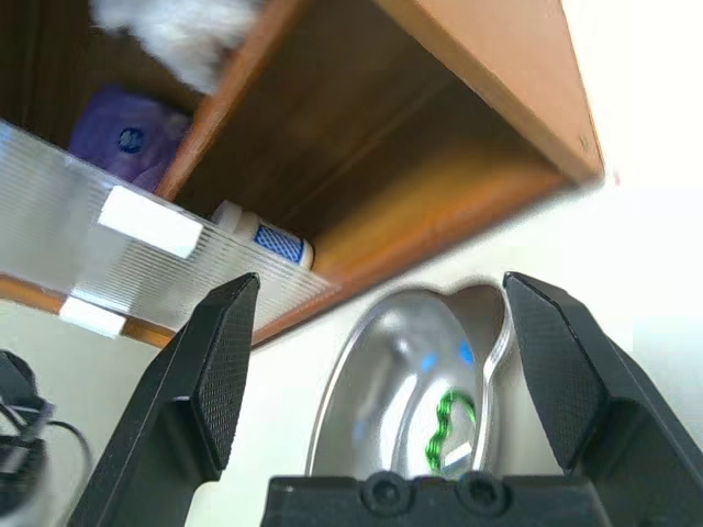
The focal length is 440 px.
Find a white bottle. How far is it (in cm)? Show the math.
Pixel: (240, 222)
Edge pixels: (215, 210), (312, 258)
Size in the image = √((312 − 215)² + (258 − 210)²) = 108 px
Actual size ≈ 11.3 cm
Distance = focal length × actual size ÷ size in the image = 440 × 11.3 ÷ 108 = 46.0 cm
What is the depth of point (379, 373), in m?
0.27
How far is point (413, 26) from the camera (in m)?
0.16
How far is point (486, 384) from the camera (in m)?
0.18
